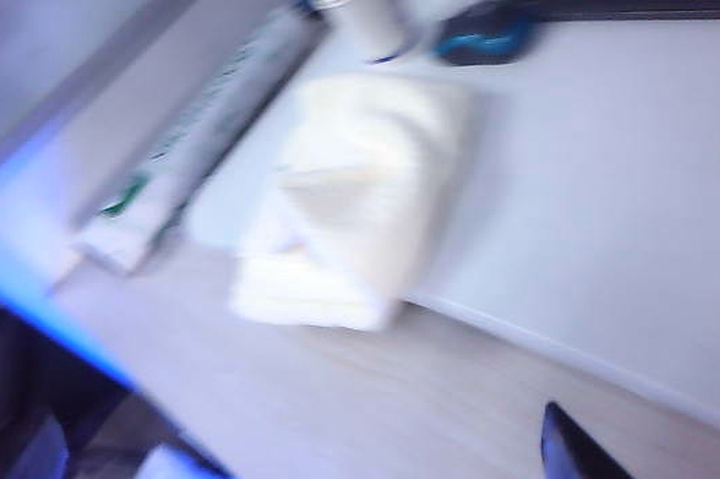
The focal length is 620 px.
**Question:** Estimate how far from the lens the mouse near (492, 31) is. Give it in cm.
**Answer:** 49.9 centimeters

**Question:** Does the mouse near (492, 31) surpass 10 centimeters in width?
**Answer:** nope

